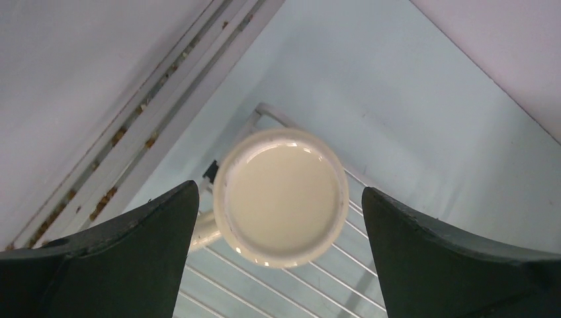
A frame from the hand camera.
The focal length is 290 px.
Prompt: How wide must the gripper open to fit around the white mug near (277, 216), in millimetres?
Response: 99 millimetres

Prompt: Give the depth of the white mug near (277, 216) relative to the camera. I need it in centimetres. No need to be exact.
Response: 20 centimetres

